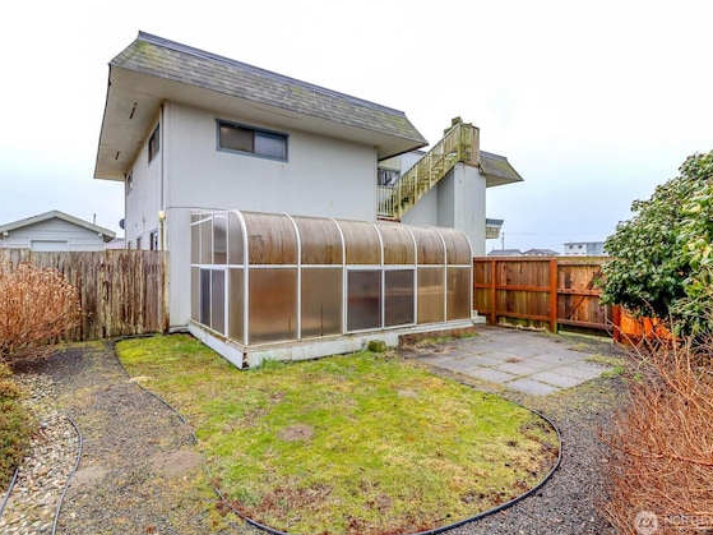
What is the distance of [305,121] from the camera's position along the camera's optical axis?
9.90 metres

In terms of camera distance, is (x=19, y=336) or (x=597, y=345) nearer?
(x=19, y=336)

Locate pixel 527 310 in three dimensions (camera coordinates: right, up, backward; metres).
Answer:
(4.79, -1.22, -10.67)

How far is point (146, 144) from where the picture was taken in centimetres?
1100

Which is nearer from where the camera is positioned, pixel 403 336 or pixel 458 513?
pixel 458 513

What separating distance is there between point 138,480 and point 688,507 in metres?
3.51

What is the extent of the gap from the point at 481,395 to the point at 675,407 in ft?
10.6

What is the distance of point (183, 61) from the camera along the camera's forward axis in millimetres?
7944

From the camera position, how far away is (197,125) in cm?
878

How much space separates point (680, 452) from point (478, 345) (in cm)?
689

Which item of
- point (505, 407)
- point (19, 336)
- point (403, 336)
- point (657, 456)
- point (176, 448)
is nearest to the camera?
point (657, 456)

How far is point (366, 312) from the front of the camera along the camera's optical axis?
7685 mm

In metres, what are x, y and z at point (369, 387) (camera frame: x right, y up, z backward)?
(0.17, -1.72, -5.34)

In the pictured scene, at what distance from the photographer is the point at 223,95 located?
819 cm

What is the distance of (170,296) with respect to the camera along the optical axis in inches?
340

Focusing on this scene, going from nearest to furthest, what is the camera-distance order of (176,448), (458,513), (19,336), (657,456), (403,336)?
(657,456) < (458,513) < (176,448) < (19,336) < (403,336)

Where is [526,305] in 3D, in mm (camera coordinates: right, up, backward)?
(4768, -1083, -10705)

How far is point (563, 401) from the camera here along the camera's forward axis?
5013 mm

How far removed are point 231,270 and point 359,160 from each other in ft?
21.9

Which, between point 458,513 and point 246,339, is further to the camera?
point 246,339

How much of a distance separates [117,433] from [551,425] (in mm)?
4671

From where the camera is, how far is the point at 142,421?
407 cm

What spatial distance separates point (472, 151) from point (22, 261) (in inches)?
540
